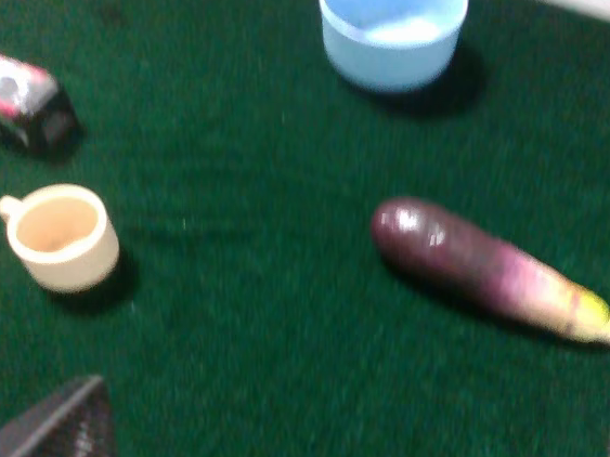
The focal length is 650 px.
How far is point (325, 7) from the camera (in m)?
0.508
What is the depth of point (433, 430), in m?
0.371
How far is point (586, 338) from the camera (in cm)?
39.7
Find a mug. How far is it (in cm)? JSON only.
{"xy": [61, 232], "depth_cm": 42.5}
